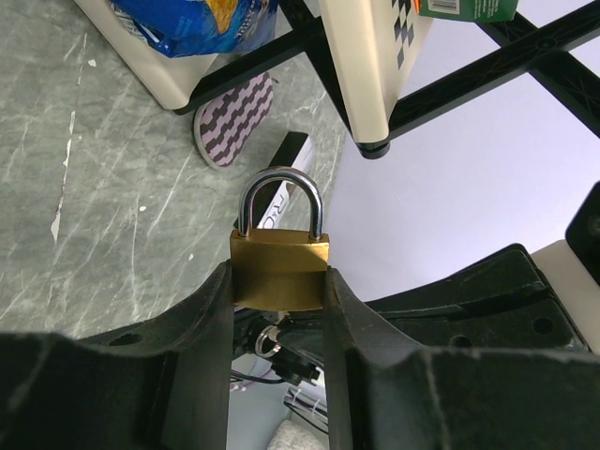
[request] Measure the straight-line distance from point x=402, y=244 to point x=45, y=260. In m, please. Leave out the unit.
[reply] 0.670
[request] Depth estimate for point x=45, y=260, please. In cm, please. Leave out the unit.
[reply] 30.7
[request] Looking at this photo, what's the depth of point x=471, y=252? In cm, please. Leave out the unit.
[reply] 74.7
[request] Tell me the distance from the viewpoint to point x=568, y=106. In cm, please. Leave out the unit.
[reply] 27.9
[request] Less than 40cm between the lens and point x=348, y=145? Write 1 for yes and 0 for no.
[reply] 0
